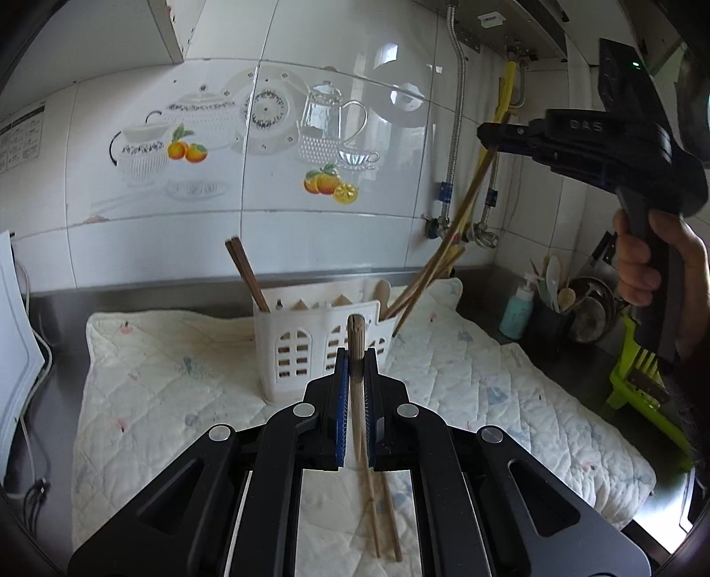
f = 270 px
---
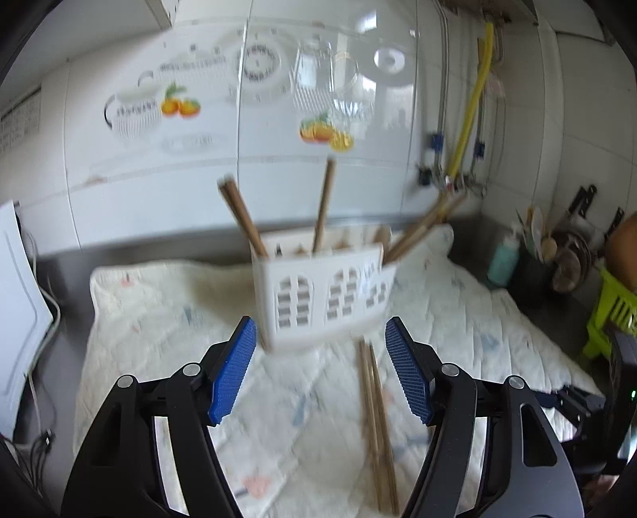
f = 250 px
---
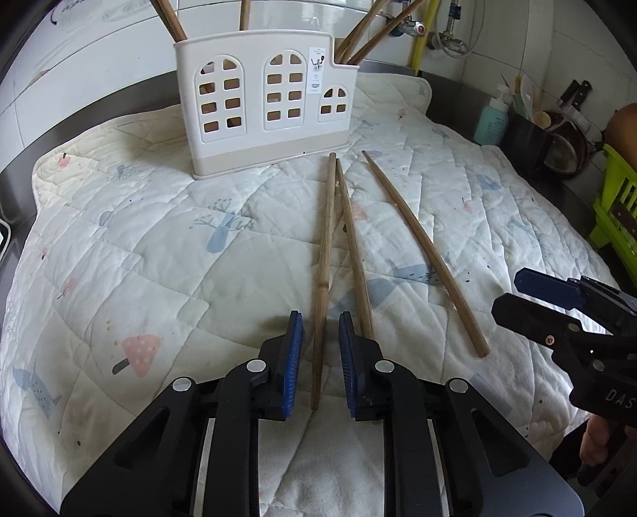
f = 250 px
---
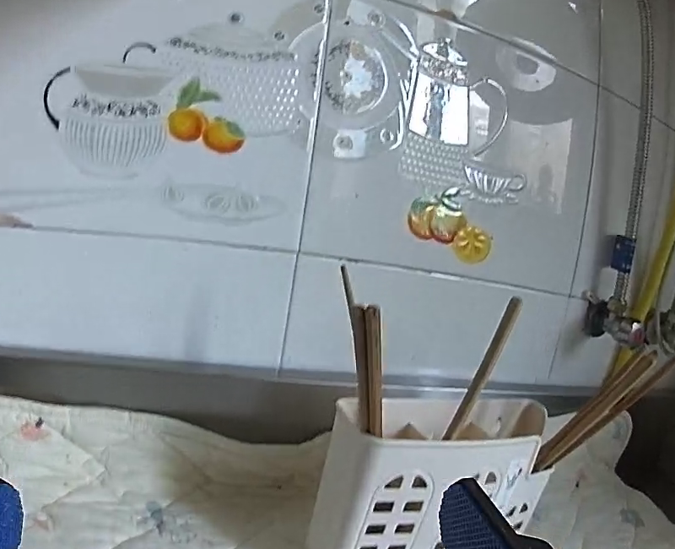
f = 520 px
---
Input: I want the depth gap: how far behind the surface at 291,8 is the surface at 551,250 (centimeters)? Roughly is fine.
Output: About 13cm.
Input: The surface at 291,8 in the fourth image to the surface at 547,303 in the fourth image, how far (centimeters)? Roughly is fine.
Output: About 40cm.
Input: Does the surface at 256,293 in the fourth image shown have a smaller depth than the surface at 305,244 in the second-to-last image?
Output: No.
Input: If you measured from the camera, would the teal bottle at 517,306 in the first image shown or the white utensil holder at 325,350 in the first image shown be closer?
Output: The white utensil holder.
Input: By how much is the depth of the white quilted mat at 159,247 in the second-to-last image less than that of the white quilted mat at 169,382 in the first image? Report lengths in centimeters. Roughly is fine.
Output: 16cm.
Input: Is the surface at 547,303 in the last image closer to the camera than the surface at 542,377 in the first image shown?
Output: No.
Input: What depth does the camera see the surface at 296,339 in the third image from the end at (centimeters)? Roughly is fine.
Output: About 30cm.
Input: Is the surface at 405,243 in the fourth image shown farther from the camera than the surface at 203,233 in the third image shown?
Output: Yes.
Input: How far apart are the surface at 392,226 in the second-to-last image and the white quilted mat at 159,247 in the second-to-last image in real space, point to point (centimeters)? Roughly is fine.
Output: About 18cm.
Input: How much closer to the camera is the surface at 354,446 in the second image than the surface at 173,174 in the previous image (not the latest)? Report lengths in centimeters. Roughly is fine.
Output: 3cm.
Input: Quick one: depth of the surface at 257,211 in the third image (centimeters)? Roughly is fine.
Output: About 18cm.
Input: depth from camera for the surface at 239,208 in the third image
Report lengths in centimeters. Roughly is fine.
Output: About 19cm.
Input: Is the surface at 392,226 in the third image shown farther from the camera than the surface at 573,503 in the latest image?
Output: No.
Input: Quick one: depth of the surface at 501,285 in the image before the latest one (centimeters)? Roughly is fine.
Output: About 15cm.
